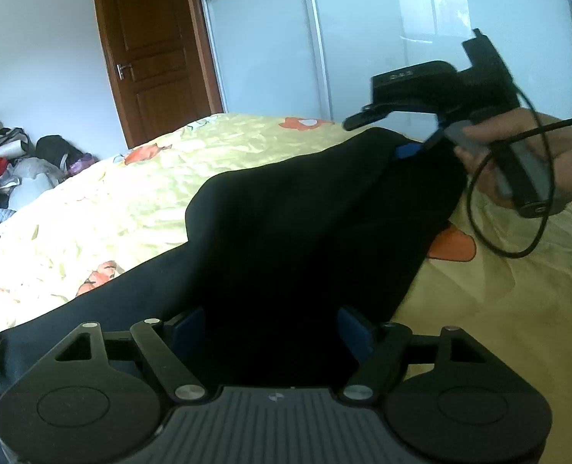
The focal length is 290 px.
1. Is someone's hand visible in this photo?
Yes, on the right side
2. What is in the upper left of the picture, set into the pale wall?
A brown door
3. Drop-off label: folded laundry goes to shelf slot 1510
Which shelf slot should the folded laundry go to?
The folded laundry should go to shelf slot 1510.
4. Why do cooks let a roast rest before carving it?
Resting lets the juices settle back through the meat, so less runs out when it's cut.
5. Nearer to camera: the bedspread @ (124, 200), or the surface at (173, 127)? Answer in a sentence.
Of the bedspread @ (124, 200) and the surface at (173, 127), the lower depth value goes to the bedspread @ (124, 200).
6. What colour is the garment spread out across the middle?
The garment is black.
